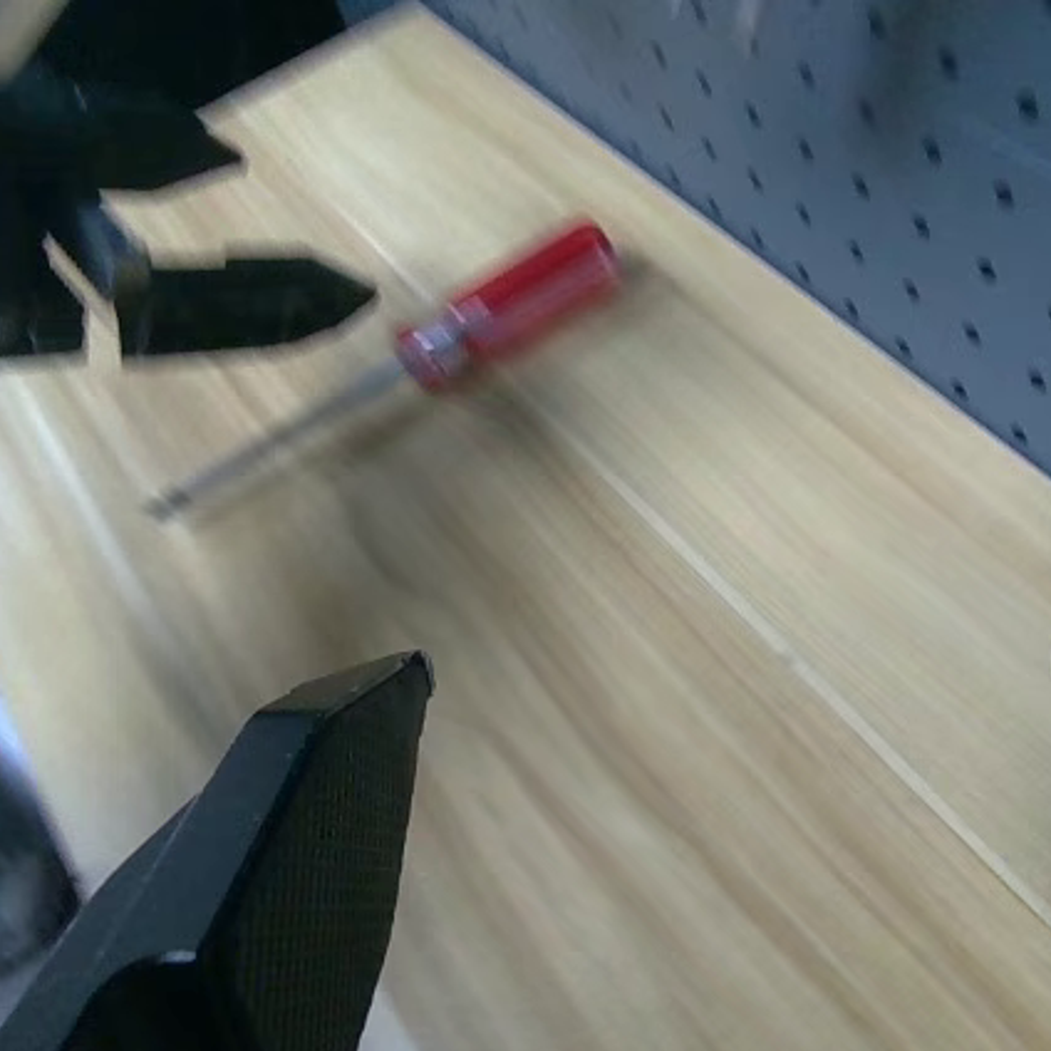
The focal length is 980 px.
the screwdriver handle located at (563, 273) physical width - 2.5 centimeters
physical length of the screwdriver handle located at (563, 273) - 8.3 centimeters
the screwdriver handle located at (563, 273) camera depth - 34.1 centimeters
